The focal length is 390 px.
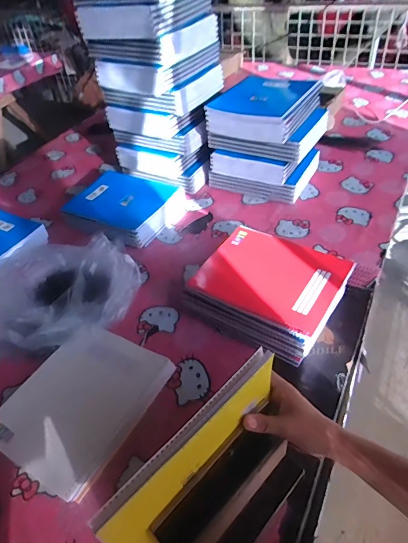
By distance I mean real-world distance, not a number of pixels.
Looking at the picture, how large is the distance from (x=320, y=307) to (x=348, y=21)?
1713 mm

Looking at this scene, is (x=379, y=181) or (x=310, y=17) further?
(x=310, y=17)

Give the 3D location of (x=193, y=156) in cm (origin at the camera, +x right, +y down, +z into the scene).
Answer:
(-2.9, -32.9, 111.3)

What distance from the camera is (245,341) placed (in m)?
0.728

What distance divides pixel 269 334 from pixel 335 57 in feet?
5.716

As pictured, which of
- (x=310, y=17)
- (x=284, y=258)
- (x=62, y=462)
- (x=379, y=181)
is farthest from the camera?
(x=310, y=17)

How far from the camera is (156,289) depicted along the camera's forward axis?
2.799 ft

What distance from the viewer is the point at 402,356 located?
1.700 m

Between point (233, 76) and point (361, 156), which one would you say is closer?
point (361, 156)

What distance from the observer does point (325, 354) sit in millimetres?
690

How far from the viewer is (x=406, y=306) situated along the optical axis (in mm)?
1927

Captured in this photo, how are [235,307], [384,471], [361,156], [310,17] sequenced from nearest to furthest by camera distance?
[384,471], [235,307], [361,156], [310,17]

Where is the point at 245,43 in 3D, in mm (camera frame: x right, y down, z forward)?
(219, -1197, 2040)

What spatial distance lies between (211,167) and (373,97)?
0.869 metres

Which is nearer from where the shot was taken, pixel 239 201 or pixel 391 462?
pixel 391 462

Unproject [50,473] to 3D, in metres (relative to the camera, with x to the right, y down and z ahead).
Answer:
(-0.220, 0.290, 0.558)

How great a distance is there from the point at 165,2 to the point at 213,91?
0.815ft

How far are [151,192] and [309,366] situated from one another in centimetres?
63.1

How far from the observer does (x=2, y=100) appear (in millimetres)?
2419

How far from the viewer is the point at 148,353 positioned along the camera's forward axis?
695 millimetres

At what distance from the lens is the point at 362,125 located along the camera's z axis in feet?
4.551

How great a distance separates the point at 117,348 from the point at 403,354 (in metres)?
1.455

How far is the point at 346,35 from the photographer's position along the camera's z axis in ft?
6.010
